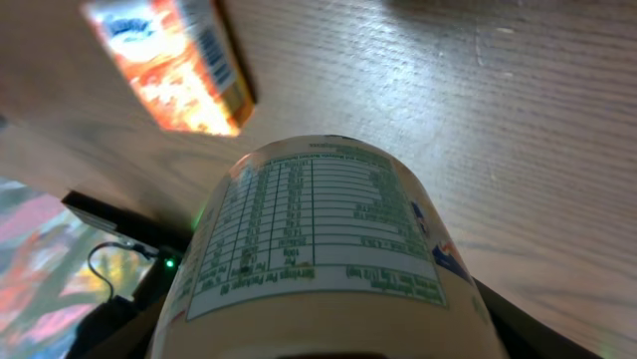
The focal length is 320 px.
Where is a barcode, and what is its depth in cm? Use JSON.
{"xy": [220, 68], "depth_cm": 15.3}
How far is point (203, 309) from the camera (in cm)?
5.4
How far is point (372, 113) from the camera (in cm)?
16.0
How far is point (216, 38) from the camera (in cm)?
14.7
